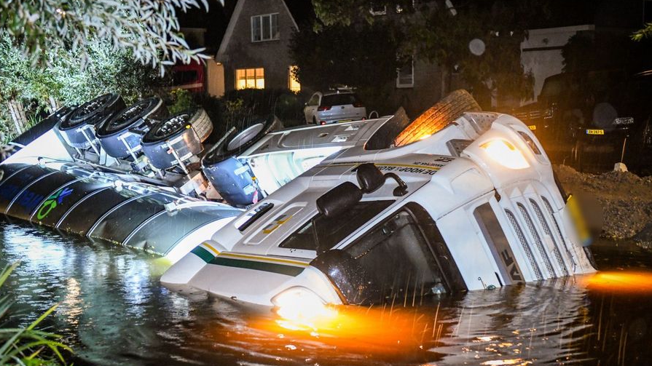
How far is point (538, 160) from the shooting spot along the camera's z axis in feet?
31.8

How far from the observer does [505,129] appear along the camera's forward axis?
9519mm

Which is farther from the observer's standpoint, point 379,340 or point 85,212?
point 85,212

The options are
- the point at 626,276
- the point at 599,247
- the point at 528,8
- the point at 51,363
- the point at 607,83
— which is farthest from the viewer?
the point at 528,8

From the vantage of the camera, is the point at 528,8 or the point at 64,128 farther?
the point at 528,8

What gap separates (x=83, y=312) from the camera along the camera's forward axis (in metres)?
8.99

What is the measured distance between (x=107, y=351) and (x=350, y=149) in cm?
413

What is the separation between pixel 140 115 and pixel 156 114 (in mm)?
276

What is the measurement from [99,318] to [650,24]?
6683 mm

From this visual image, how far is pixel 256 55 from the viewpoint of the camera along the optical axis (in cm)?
4655

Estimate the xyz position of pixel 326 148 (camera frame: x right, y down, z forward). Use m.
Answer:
(0.01, -0.44, 11.29)

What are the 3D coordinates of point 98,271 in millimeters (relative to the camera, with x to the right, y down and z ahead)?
(-2936, 1148, 11234)

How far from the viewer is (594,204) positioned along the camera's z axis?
10.5m

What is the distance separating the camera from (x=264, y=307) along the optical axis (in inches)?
336

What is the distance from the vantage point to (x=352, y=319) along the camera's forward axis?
26.8 feet

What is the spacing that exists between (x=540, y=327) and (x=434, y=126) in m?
3.01

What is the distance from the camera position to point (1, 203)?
16.3 metres

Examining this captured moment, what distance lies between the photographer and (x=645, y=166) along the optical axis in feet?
63.3

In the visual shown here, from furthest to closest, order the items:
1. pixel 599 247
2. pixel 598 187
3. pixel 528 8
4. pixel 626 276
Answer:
pixel 528 8
pixel 598 187
pixel 599 247
pixel 626 276

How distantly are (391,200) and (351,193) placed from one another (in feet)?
1.31

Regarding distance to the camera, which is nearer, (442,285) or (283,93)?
(442,285)

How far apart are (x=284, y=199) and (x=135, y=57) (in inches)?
135

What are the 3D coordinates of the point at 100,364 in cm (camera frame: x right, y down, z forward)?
(-184, 149, 710)
